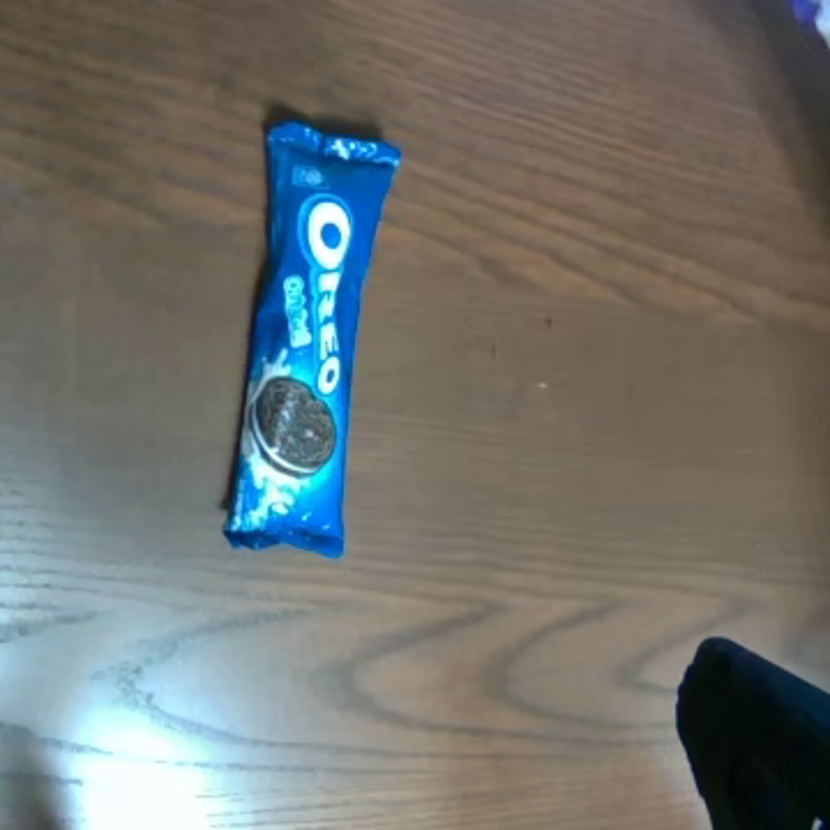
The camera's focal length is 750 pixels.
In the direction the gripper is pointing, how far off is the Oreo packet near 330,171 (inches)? Something like 11.3 inches.
